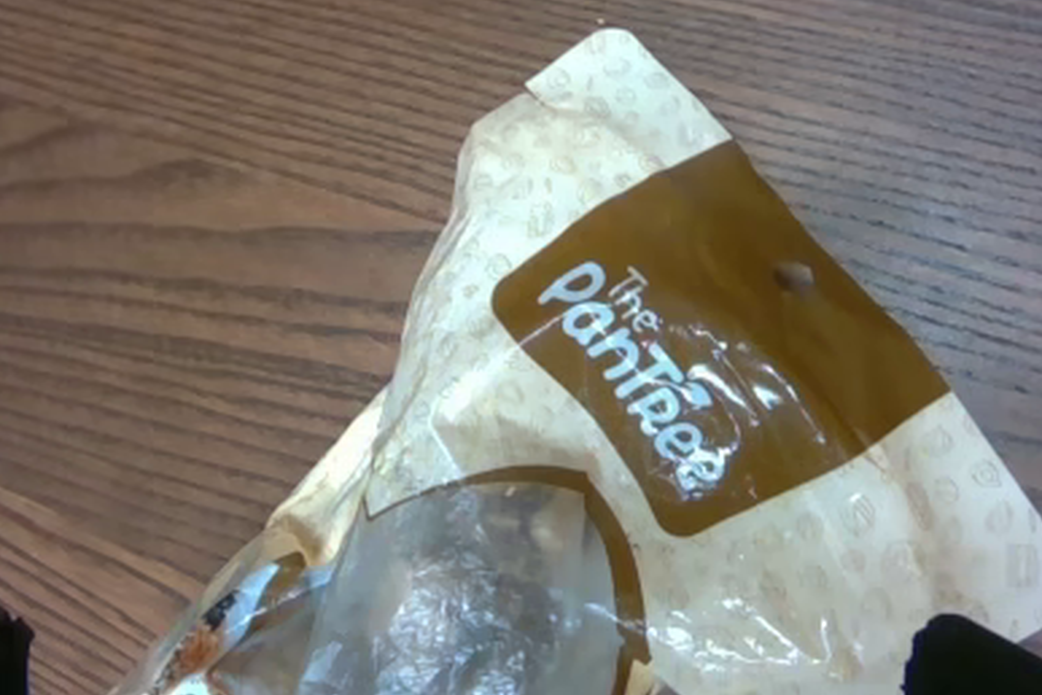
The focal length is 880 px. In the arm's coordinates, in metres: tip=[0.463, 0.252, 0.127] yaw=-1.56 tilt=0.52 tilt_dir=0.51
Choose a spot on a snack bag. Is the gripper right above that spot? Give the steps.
Snack bag: at (663, 488)
Where the gripper would land: (602, 519)
Offset right in the picture ≈ 0.012 m
Offset up in the picture ≈ 0.007 m
Picture right, in the arm's axes = (cos(yaw), sin(yaw)) = (cos(-1.56), sin(-1.56)) = (0.011, -1.000)
Picture up, in the arm's axes = (-sin(yaw), cos(yaw)) = (1.000, 0.011)
Move = offset right · picture right + offset up · picture up = 0.012 · (0.011, -1.000) + 0.007 · (1.000, 0.011) = (0.007, -0.012) m
New position = tip + move = (0.463, 0.252) + (0.007, -0.012) = (0.470, 0.240) m
Distance to move = √(0.007² + (-0.012)²) = 0.014 m
Lined up (within 0.02 m)? 0.014 < 0.02, so yes
